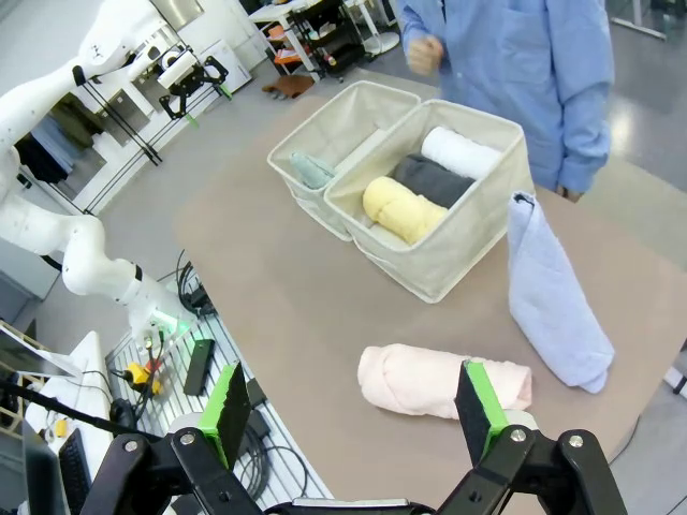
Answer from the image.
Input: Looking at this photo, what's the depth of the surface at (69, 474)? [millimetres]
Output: 818
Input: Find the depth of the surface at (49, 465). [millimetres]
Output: 797
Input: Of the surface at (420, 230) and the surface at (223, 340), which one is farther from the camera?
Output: surface at (223, 340)
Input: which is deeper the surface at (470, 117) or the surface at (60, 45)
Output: surface at (60, 45)
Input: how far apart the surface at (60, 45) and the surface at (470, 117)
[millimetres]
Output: 4197
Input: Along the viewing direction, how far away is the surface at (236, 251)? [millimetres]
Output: 881
